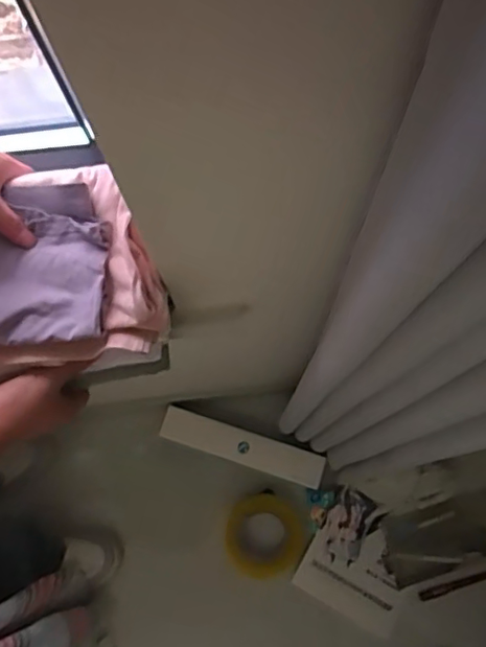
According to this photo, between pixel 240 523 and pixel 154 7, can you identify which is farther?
pixel 240 523

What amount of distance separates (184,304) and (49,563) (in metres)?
0.646

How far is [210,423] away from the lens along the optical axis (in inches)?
45.50

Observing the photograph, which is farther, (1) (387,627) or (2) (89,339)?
(1) (387,627)

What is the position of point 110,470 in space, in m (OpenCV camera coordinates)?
(-0.386, 0.428, 1.823)

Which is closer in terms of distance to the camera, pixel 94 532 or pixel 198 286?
pixel 198 286

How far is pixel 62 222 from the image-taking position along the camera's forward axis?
560mm

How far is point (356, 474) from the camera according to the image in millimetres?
1096

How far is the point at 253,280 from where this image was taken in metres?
0.618

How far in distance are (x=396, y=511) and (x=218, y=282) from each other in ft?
2.338

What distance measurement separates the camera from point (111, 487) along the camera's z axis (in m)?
1.816

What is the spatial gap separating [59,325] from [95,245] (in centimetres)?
7.8

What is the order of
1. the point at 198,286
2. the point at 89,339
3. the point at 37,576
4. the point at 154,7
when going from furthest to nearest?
1. the point at 37,576
2. the point at 198,286
3. the point at 89,339
4. the point at 154,7

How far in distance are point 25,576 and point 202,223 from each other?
707mm

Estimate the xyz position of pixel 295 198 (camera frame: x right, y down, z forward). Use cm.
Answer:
(4.9, -11.8, 56.3)

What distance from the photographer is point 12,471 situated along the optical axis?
3.652ft

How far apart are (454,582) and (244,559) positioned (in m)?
0.386

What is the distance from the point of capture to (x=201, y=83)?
0.493 metres

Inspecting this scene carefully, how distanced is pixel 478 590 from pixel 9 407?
0.950 meters

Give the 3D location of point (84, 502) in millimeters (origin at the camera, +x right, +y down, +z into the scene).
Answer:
(-455, 511, 1801)

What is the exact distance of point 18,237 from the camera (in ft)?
1.837

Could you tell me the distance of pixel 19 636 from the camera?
2.997 ft

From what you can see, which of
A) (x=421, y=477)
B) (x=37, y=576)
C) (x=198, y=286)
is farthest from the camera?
(x=421, y=477)
